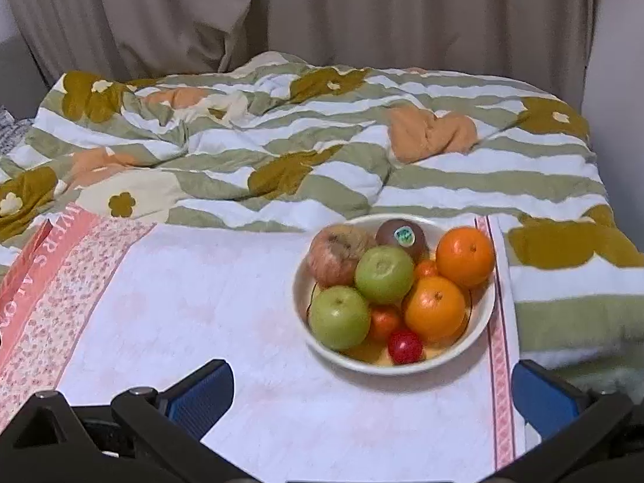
Would turning the camera left swing it toward or away from the big round orange at [463, 253]?
Away from
To slide the big round orange at [463, 253] horizontally in the image until it touches the wrinkled reddish apple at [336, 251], which way does the big round orange at [463, 253] move, left or right?
Left
